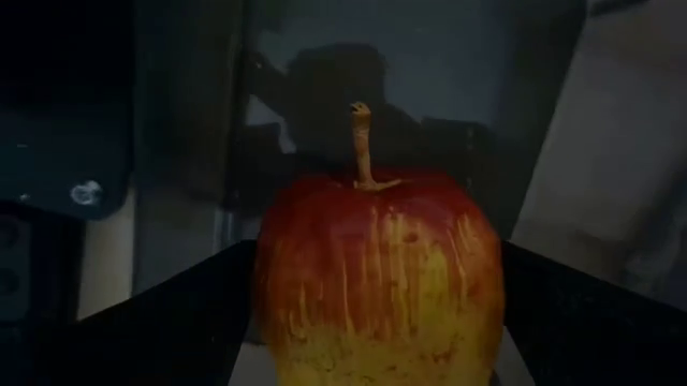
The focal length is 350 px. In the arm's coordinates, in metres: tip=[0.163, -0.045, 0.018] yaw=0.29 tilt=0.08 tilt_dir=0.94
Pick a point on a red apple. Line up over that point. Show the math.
Red apple: pixel (378, 281)
Spot straight below the gripper: (377, 256)
Error right in the picture ≈ -0.004 m
Error up in the picture ≈ 0.010 m (measured parallel to the ground, though from here the point appears below the landing spot)
Picture right, in the arm's axes = (cos(yaw), sin(yaw)) = (cos(0.29), sin(0.29)) = (0.958, 0.286)
Picture up, in the arm's axes = (-sin(yaw), cos(yaw)) = (-0.286, 0.958)
Move = error right × picture right + error up × picture up = -0.004 × (0.958, 0.286) + 0.010 × (-0.286, 0.958) = (-0.007, 0.008) m
Target = tip + move = (0.163, -0.045) + (-0.007, 0.008) = (0.156, -0.037) m
Length of the move = √((-0.007)² + 0.008²) = 0.011 m
Lined up to begin with (within 0.02 m)? 0.011 < 0.02, so yes
